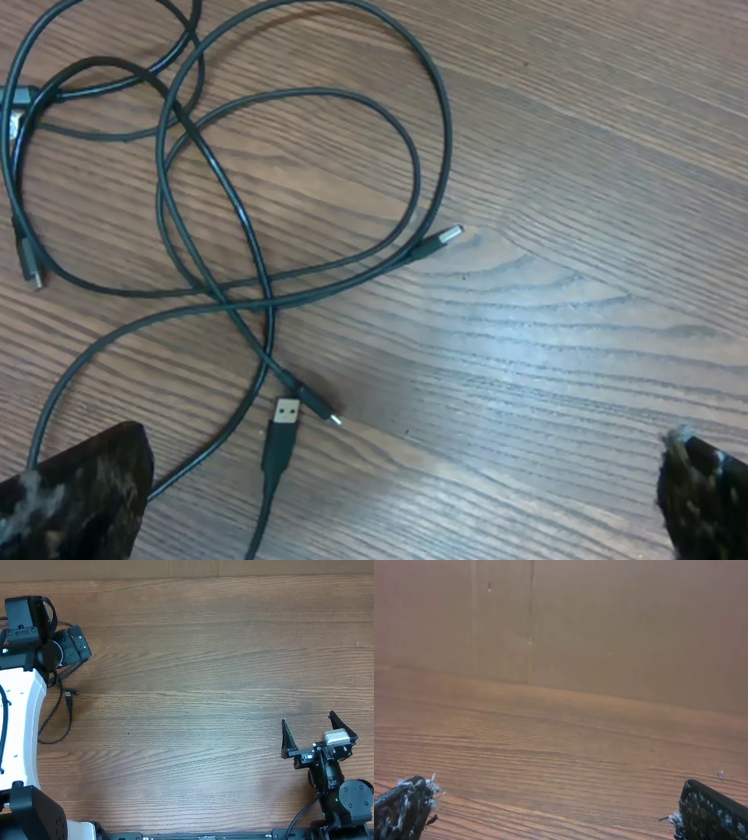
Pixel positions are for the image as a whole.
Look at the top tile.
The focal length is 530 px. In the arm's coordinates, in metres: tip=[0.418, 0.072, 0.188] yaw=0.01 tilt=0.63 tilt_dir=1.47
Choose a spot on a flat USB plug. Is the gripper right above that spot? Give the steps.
Flat USB plug: at (285, 415)
Spot straight below the gripper: (378, 392)
Error right in the picture ≈ -0.048 m
Error up in the picture ≈ -0.012 m
Picture right, in the arm's axes = (cos(yaw), sin(yaw)) = (cos(0.01), sin(0.01)) = (1.000, 0.010)
Picture up, in the arm's axes = (-sin(yaw), cos(yaw)) = (-0.010, 1.000)
Move = error right × picture right + error up × picture up = -0.048 × (1.000, 0.010) + (-0.012) × (-0.010, 1.000) = (-0.048, -0.012) m
Goal = tip + move = (0.418, 0.072) + (-0.048, -0.012) = (0.370, 0.060) m
Length of the move = √((-0.048)² + (-0.012)²) = 0.049 m
Lined up (within 0.02 m)? 0.049 ≥ 0.02, so no
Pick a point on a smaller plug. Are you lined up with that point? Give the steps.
Smaller plug: at (446, 235)
Spot straight below the gripper: (378, 392)
Error right in the picture ≈ 0.036 m
Error up in the picture ≈ 0.088 m
Picture right, in the arm's axes = (cos(yaw), sin(yaw)) = (cos(0.01), sin(0.01)) = (1.000, 0.010)
Picture up, in the arm's axes = (-sin(yaw), cos(yaw)) = (-0.010, 1.000)
Move = error right × picture right + error up × picture up = 0.036 × (1.000, 0.010) + 0.088 × (-0.010, 1.000) = (0.035, 0.088) m
Goal = tip + move = (0.418, 0.072) + (0.035, 0.088) = (0.453, 0.160) m
Length of the move = √(0.035² + 0.088²) = 0.095 m
Lined up (within 0.02 m)? 0.095 ≥ 0.02, so no
